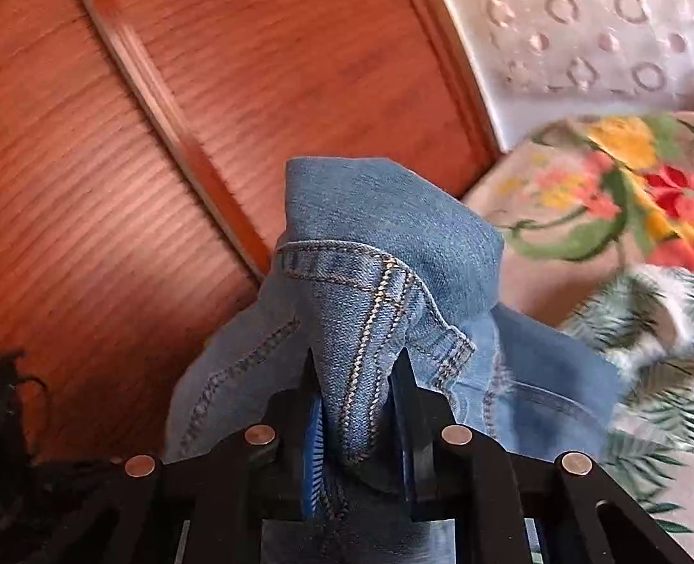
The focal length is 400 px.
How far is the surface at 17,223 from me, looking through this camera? roughly 42.8 cm
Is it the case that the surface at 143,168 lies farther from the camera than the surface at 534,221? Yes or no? no
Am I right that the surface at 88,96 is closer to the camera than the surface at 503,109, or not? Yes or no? yes
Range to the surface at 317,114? roughly 67.6 cm
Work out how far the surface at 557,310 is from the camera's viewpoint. roughly 49.8 cm
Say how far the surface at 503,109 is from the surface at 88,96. roughly 183.9 cm
